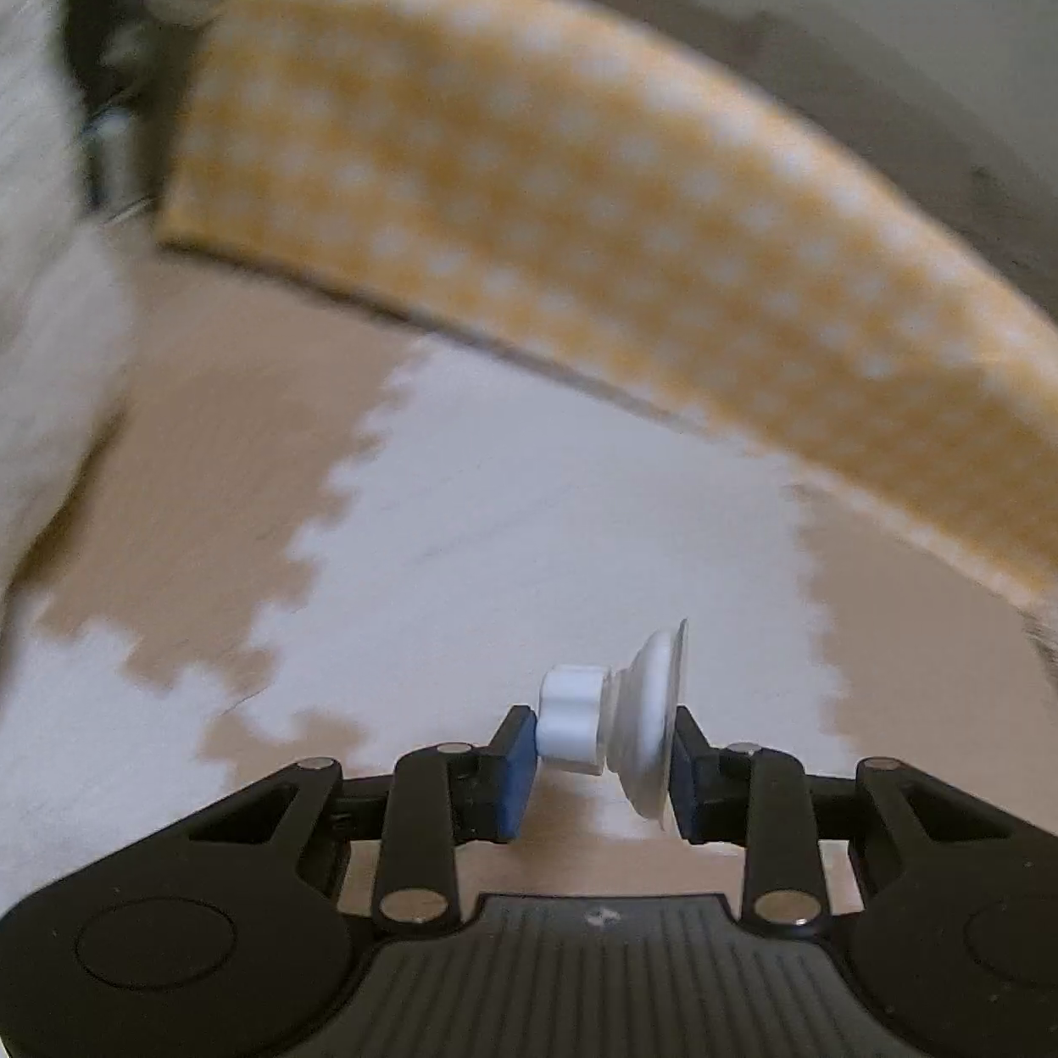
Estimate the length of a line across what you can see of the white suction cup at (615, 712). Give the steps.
Physical size ≈ 3.3 cm
Edge pixels: (539, 700), (673, 721)
Size in the image = √((673 - 539)² + (721 - 700)²) = 136 px
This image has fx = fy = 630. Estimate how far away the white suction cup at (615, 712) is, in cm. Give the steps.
Depth = focal length · physical size / size in the image = 630 · 3.3 / 136 = 15.3 cm
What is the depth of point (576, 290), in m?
0.37
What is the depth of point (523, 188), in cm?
31.3
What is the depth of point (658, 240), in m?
0.33
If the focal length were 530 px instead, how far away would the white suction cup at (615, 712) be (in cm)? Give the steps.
Depth = focal length · physical size / size in the image = 530 · 3.3 / 136 = 12.9 cm
